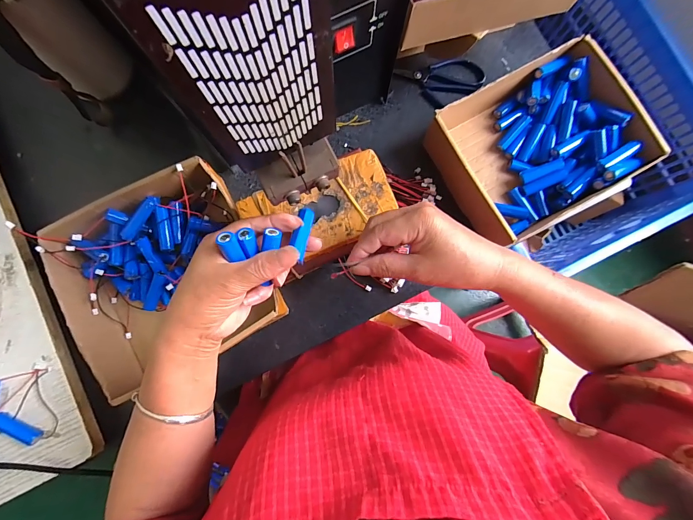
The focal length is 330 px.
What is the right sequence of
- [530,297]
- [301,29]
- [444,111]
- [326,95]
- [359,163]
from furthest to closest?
1. [444,111]
2. [359,163]
3. [530,297]
4. [326,95]
5. [301,29]

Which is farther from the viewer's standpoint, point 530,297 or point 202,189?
point 202,189

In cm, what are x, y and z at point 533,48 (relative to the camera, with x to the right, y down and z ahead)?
(26.8, -30.3, 46.6)

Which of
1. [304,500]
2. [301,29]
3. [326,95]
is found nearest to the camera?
[301,29]

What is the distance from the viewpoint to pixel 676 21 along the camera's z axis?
1.152 meters

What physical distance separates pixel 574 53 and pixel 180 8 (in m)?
0.486

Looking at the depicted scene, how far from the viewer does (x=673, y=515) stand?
16.3 cm

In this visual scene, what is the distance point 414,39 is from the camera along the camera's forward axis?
0.359 meters

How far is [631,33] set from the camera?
96.8 centimetres

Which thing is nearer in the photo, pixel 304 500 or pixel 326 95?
pixel 326 95

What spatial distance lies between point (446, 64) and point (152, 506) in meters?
0.594

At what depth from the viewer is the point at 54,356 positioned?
364mm

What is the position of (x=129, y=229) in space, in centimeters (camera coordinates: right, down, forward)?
(-24.1, -3.4, 36.3)

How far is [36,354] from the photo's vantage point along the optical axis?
1.187 feet

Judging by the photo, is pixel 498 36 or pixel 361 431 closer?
pixel 361 431

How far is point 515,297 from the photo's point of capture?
0.265 m

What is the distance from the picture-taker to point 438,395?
0.238 meters

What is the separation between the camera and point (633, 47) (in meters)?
0.984

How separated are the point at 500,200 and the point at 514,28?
10.25 inches

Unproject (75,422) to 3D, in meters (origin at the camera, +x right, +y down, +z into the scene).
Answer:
(-0.295, 0.176, 0.354)

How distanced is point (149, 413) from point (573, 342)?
0.363 m

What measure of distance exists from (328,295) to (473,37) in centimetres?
35.4

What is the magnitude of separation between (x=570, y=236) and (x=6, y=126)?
152.0 cm
